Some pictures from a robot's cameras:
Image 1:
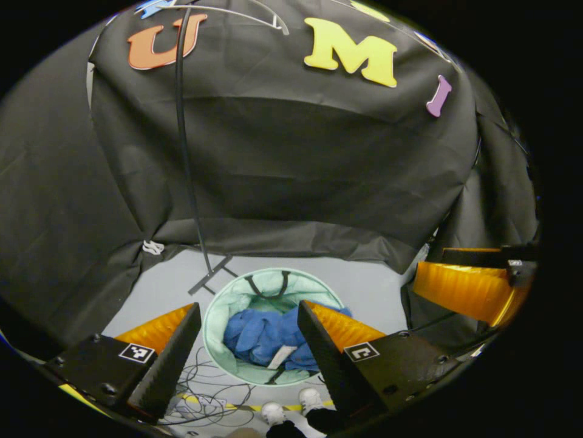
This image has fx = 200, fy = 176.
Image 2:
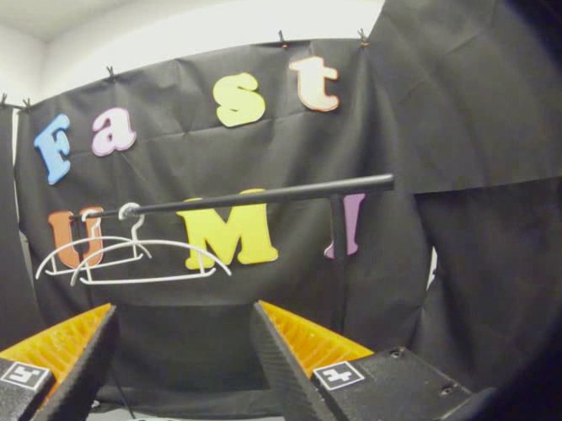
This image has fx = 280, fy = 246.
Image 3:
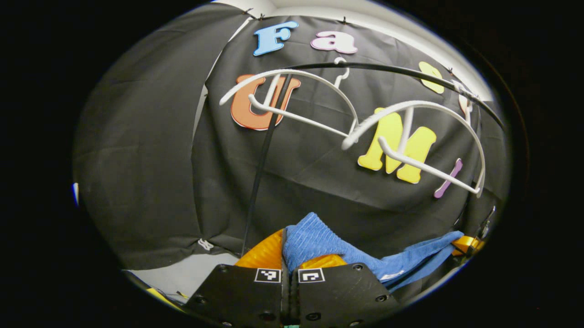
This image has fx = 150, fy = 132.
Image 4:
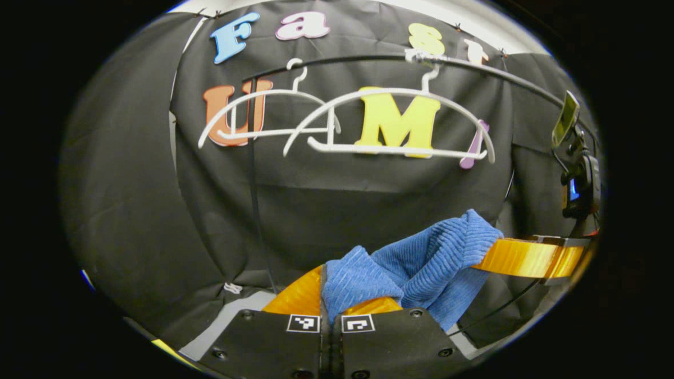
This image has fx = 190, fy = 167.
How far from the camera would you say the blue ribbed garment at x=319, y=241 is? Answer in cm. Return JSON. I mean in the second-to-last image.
{"estimate_cm": 10.0}
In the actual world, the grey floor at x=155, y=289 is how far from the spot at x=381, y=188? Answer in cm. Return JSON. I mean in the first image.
{"estimate_cm": 129.3}
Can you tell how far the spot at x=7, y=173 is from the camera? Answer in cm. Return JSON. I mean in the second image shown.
{"estimate_cm": 68.1}
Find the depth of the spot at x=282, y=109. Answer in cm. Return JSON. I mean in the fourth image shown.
{"estimate_cm": 58.4}
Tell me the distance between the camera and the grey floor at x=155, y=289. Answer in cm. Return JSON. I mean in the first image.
{"estimate_cm": 84.1}
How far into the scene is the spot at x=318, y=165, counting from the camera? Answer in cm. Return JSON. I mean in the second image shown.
{"estimate_cm": 86.3}
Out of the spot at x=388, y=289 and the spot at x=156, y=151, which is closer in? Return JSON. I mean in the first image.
{"estimate": "spot at x=156, y=151"}
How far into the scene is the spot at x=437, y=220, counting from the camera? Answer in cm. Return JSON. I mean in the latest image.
{"estimate_cm": 76.3}
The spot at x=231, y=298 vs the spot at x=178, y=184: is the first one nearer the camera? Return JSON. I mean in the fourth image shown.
{"estimate": false}
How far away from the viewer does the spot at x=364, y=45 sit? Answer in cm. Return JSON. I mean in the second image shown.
{"estimate_cm": 85.8}
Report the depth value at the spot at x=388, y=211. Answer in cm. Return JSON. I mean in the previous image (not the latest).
{"estimate_cm": 51.9}
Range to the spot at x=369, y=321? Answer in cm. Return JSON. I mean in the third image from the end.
{"estimate_cm": 88.7}
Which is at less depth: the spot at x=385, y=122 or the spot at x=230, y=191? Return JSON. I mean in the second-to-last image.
{"estimate": "spot at x=385, y=122"}
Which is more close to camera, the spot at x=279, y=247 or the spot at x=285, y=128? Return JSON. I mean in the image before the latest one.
{"estimate": "spot at x=279, y=247"}
